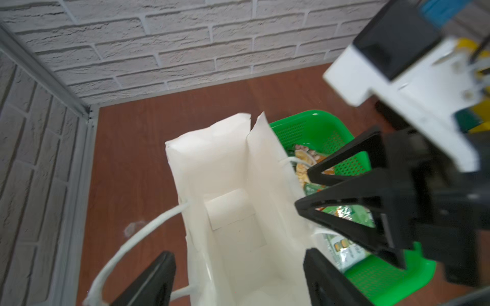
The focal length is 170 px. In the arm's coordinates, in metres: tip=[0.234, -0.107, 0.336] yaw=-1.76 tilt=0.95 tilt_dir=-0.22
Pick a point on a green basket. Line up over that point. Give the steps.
Green basket: at (314, 129)
Spot straight below the gripper: (235, 253)
Gap right in the picture ≈ 0.200 m
Gap up in the picture ≈ 0.267 m
Picture right, in the arm's axes = (cos(yaw), sin(yaw)) = (cos(-1.76), sin(-1.76)) = (-0.188, -0.982)
Picture up, in the arm's axes = (-sin(yaw), cos(yaw)) = (0.982, -0.188)
Move = gap right · picture right + gap up · picture up = 0.200 · (-0.188, -0.982) + 0.267 · (0.982, -0.188) = (0.225, -0.247) m
New position = tip + move = (0.234, -0.107) + (0.225, -0.247) = (0.459, -0.354) m
Distance to move = √(0.225² + (-0.247)²) = 0.334 m
Lined up before moving (within 0.02 m)? 0.334 ≥ 0.02, so no
